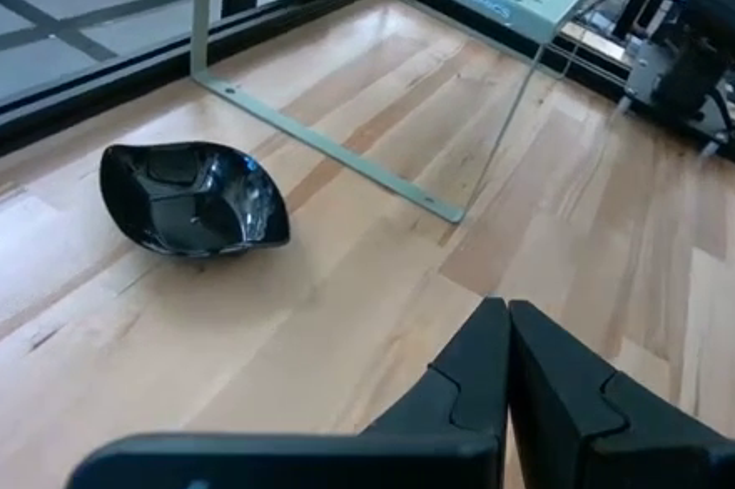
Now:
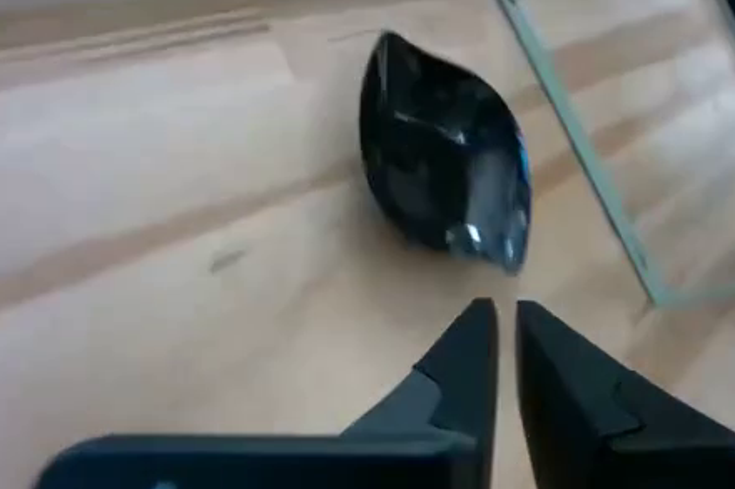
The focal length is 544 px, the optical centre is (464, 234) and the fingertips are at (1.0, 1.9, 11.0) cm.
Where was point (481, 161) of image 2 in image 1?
[231, 190]
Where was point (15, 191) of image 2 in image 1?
out of view
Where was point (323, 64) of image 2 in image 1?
[80, 193]
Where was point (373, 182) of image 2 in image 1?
[148, 244]
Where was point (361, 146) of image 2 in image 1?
[119, 228]
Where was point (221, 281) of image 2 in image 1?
[41, 354]
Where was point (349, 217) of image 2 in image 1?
[142, 273]
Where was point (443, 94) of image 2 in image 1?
[192, 170]
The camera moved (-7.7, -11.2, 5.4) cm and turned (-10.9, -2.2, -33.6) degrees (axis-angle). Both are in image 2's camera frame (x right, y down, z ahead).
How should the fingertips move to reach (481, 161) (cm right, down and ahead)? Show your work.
In image 1: (231, 190)
Lens distortion: small
Corrected for the turn = (231, 190) rotated by (10.9, 2.2, 33.6) degrees = (338, -33)
Shift in y = -33 - 161 = -194 px
Pixels from centre = -33 - 234 = -267 px
Depth = (focal length · move down - pixels from centre · move ahead) / shift = (544 · (-11.2) - (-267) · 5.4) / (-194) = (-6092.8 - (-1441.8)) / (-194) = -4651 / (-194) = 24.0 cm
Right of the camera = (x - centre x) · depth / focal length = (481 - 464) · 24.0 / 544 = 0.8 cm
Down from the camera = (y - centre y) · depth / focal length = (161 - 234) · 24.0 / 544 = -3.2 cm
From the fingertips = (right, down, depth) - fingertips = (0.8, -3.2, 24.0) - (1.0, 1.9, 11.0) = (-0.2, -5.1, 13.0) cm
Between the fingers? no
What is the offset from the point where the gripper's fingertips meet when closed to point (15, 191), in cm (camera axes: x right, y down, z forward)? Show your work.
In image 1: out of view, so can't triangulate
Estimated depth ≈ 15.1 cm
Right of the camera ≈ -12.7 cm
Down from the camera ≈ -1.2 cm
From the fingertips = (right, down, depth) - fingertips = (-12.7, -1.2, 15.1) - (1.0, 1.9, 11.0) = (-13.7, -3.1, 4.1) cm
Between the fingers? no
